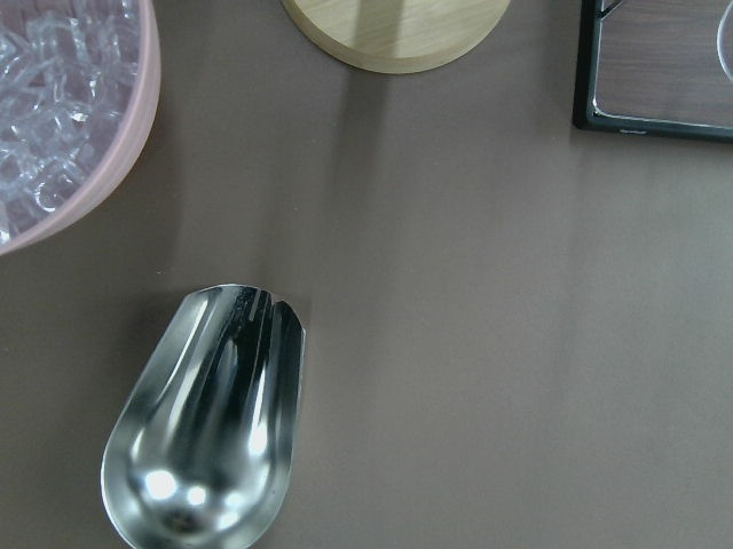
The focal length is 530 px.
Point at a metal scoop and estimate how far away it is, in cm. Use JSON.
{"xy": [199, 448], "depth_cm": 29.2}
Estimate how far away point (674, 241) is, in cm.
32.8
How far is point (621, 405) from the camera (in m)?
0.330
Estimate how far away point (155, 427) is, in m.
0.287
